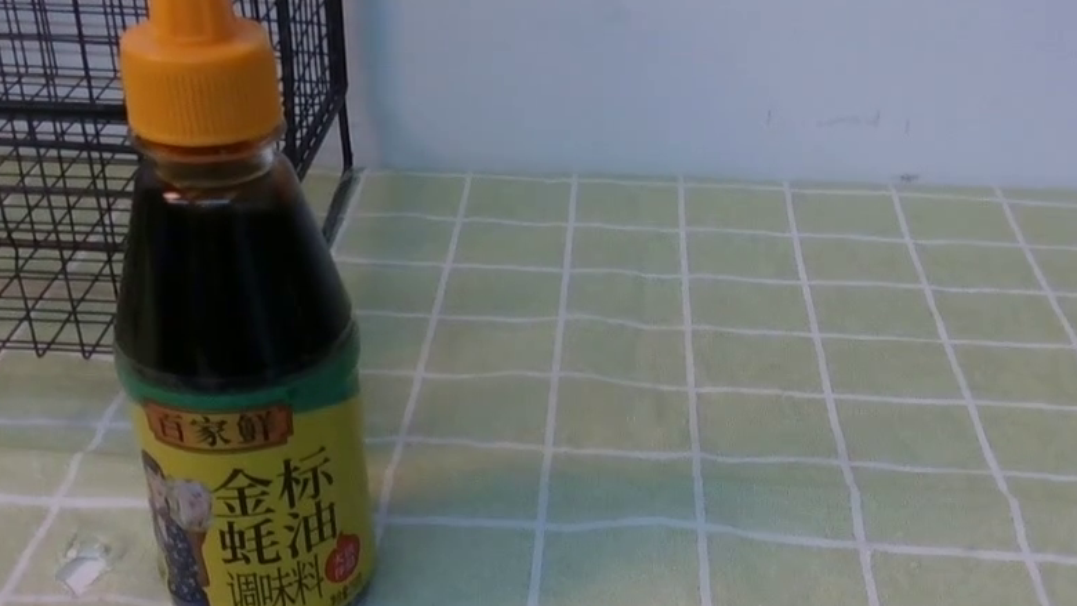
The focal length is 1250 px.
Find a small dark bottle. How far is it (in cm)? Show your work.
Pixel: (234, 322)
Edges: (119, 297), (327, 252)
Apparent span = sqrt((327 - 119)**2 + (297 - 252)**2) = 213 px
Real span ~ 4.5 cm
Distance from the camera = focal length * real span / apparent span = 1250 * 4.5 / 213 = 26.4 cm
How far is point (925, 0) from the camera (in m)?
0.524
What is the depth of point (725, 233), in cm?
52.1
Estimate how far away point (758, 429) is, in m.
0.408
